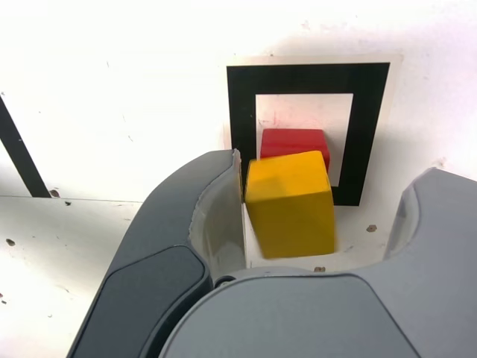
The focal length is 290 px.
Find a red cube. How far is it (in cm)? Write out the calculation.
Location: (279, 142)
Endpoints: (261, 138), (328, 151)
Size in the image = √((328 − 261)² + (151 − 138)²) = 68 px
Real size ≈ 4.3 cm
Distance = focal length × real size ÷ size in the image = 290 × 4.3 ÷ 68 = 18.3 cm
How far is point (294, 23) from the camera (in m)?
0.165
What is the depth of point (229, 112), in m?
0.198
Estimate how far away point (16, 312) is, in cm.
38.5
